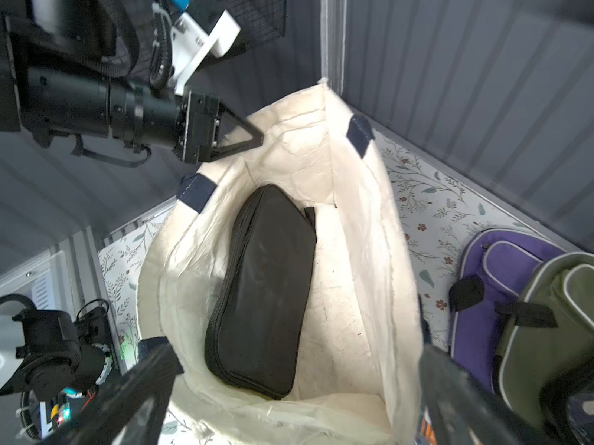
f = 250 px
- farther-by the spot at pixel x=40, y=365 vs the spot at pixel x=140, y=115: 8.6 centimeters
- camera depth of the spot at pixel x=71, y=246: 55.4 centimeters
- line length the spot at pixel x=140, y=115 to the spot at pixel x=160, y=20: 8.4 centimeters
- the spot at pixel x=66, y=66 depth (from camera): 18.9 centimeters
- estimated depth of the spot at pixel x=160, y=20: 22.5 centimeters
